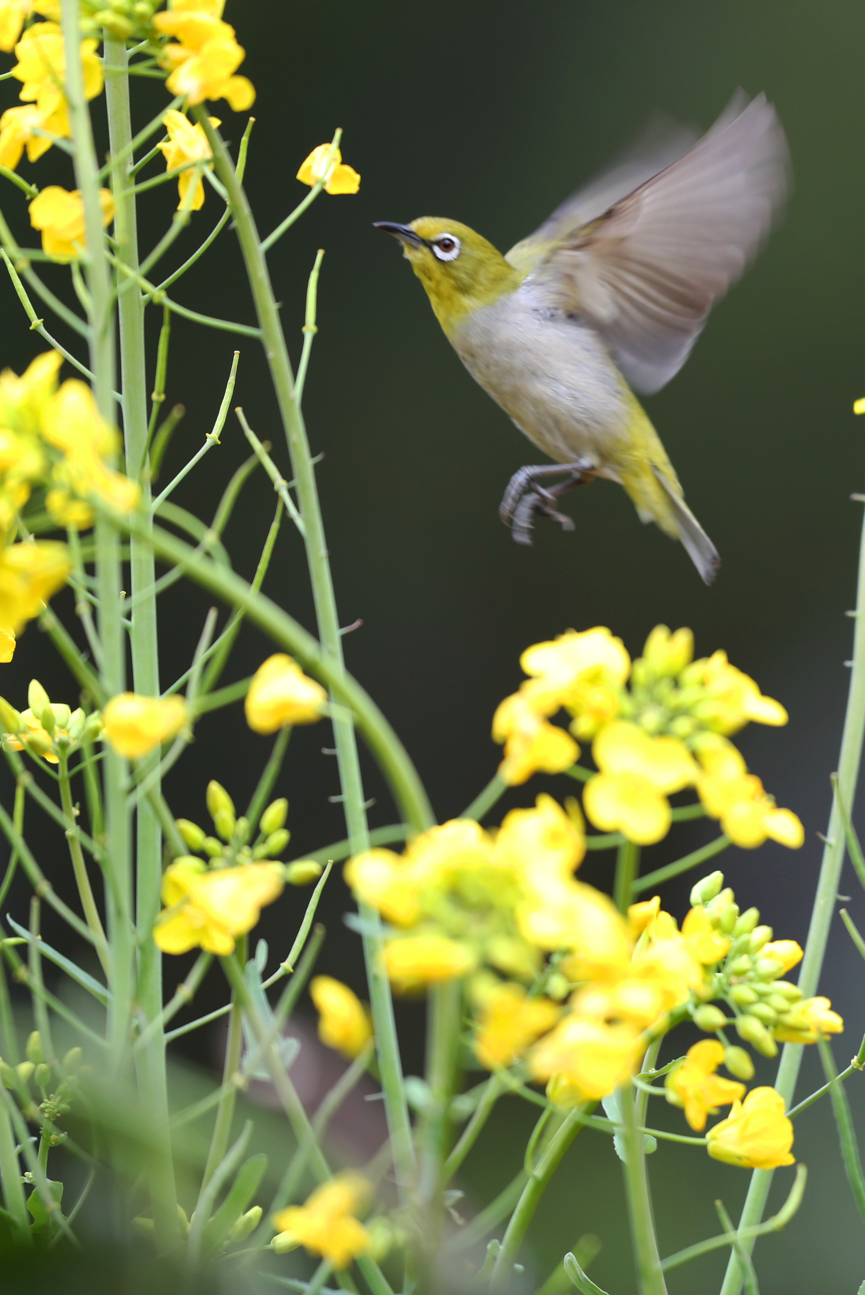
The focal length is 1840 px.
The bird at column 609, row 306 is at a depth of 39.4 centimetres.
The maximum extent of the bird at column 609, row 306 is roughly 10.6 centimetres.
